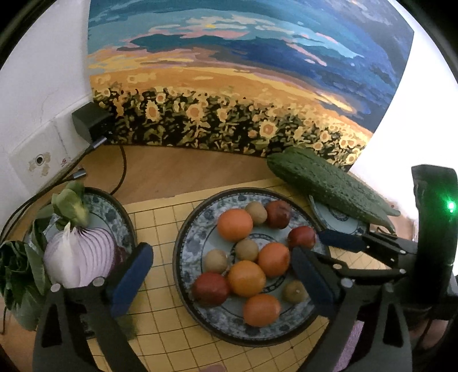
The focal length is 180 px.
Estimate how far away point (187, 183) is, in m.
0.230
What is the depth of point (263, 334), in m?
0.120
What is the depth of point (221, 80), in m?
0.187
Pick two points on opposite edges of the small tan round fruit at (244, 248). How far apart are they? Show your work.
Physical size ≈ 2.3 cm
Endpoints: (234, 248), (258, 250)
Size in the image = √((258 − 234)² + (250 − 248)²) = 24 px
